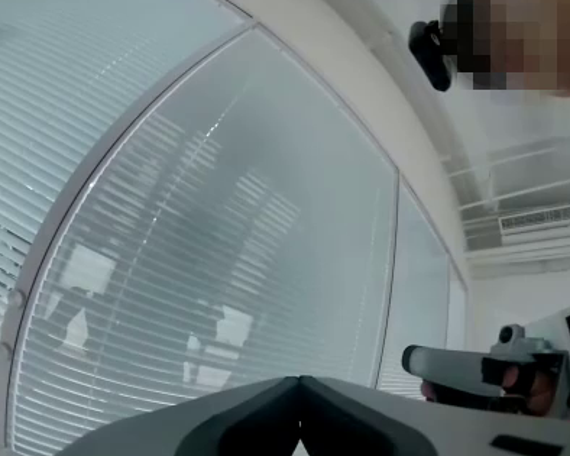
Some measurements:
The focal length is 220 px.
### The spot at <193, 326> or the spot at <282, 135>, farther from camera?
the spot at <282, 135>

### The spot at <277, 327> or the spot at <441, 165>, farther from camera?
the spot at <441, 165>

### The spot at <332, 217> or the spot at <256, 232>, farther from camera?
the spot at <332, 217>

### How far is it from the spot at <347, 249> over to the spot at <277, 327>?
around 0.394 m

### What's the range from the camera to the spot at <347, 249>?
around 0.762 m

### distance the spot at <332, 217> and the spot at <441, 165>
around 2.373 m

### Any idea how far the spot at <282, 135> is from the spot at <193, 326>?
around 0.612 m

